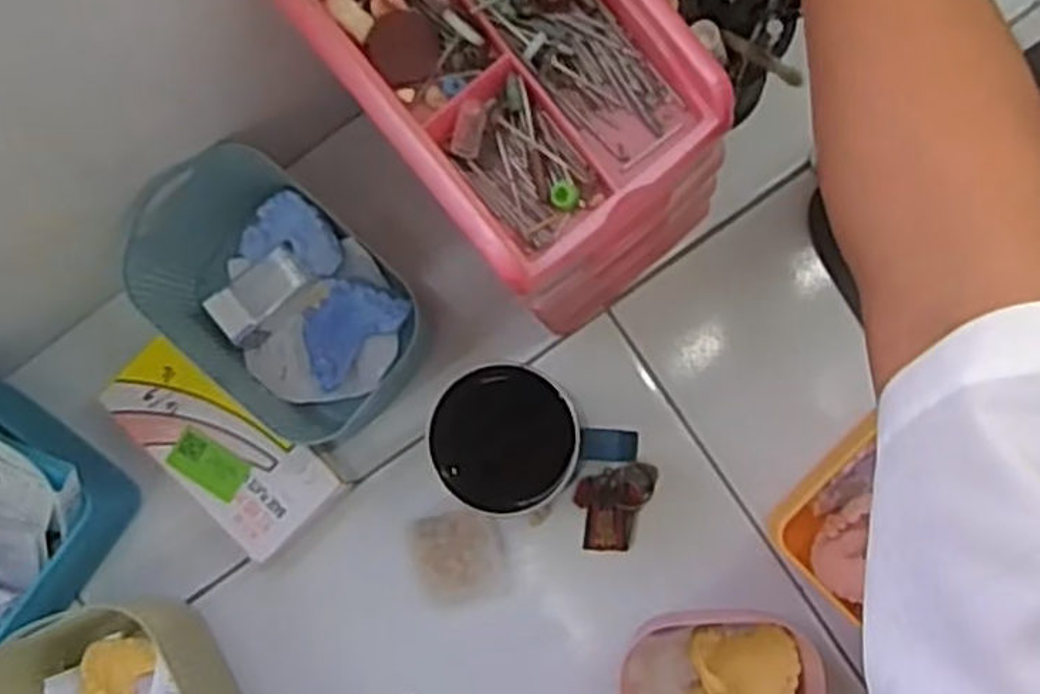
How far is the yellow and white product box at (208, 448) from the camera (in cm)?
62.4
